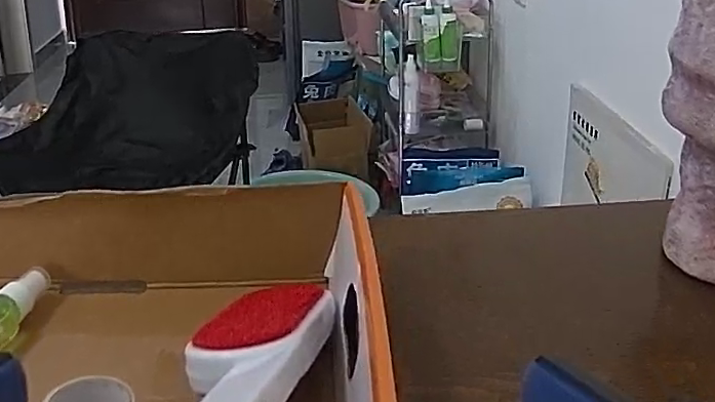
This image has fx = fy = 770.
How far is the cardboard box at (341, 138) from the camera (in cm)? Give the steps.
True size ≈ 20.9 cm
Opposite edges: (301, 138), (371, 138)
Size in the image = 371 - 301 = 70 px
Depth = focal length * true size / size in the image = 770 * 20.9 / 70 = 229.9 cm
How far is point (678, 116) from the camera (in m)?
0.441
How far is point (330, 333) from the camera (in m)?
0.386
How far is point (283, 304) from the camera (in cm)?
37.2
